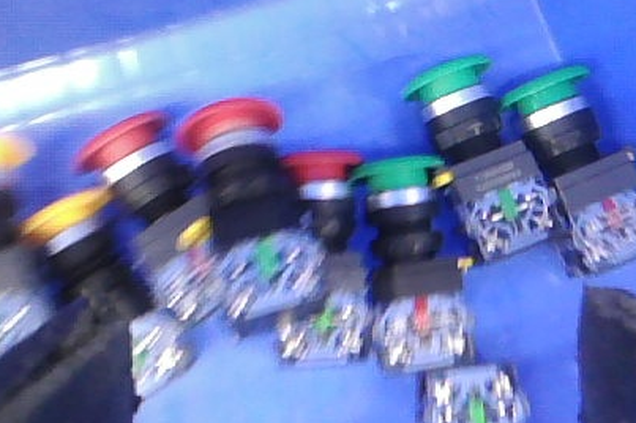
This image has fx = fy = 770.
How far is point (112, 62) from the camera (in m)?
0.32
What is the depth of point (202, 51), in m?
0.32
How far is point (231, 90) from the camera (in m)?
0.32
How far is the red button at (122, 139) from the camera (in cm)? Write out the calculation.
Actual size ≈ 3.7 cm
Edges: (76, 165), (166, 116)
Size in the image = √((166 − 76)² + (165 − 116)²) = 102 px
Distance from the camera = focal length × actual size ÷ size in the image = 770 × 3.7 ÷ 102 = 27.9 cm
